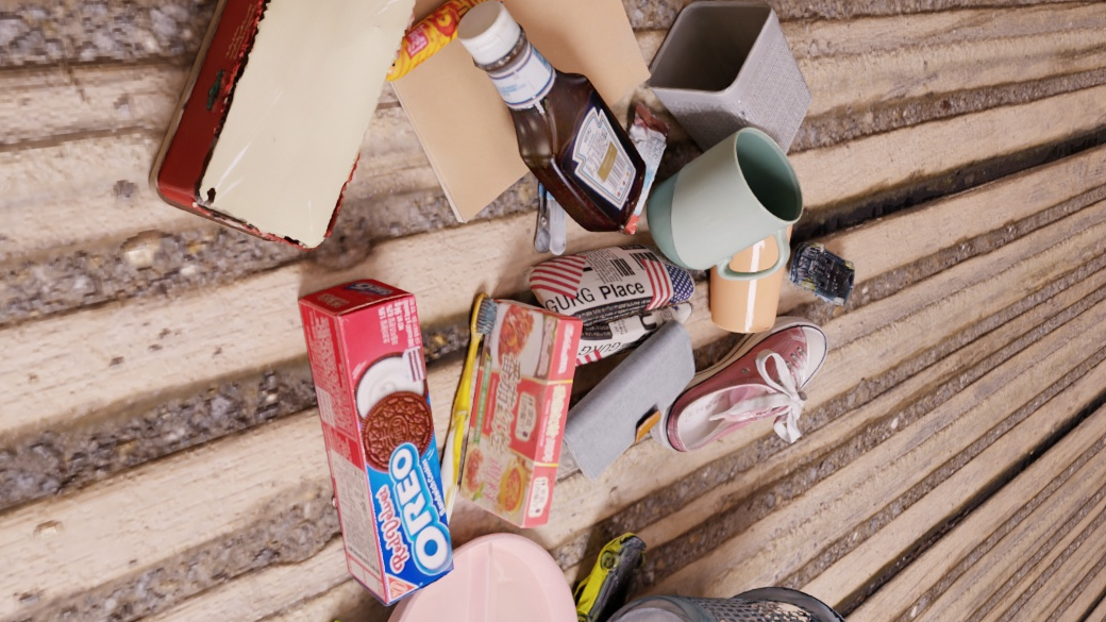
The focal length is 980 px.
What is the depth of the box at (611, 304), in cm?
78.4
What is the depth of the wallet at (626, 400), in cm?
79.3
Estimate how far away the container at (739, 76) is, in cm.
81.2
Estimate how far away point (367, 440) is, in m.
0.61
